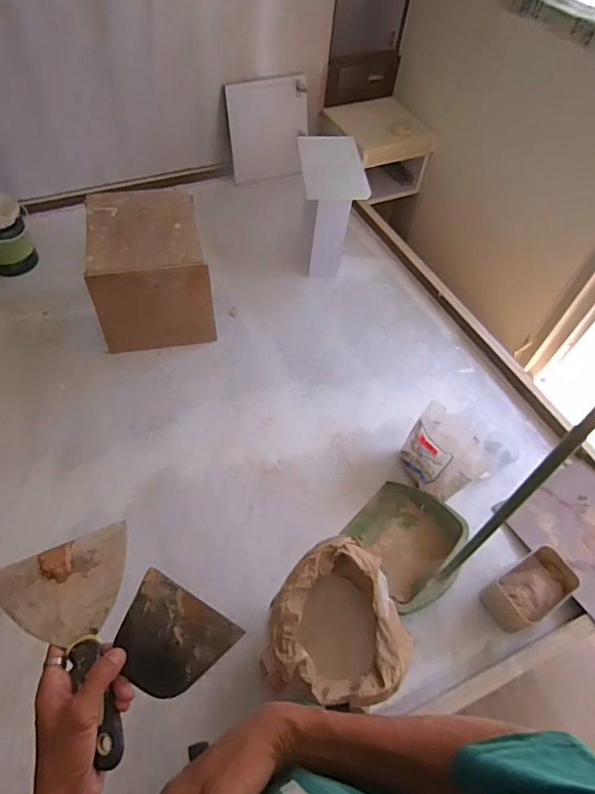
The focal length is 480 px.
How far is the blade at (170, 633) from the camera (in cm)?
45.3
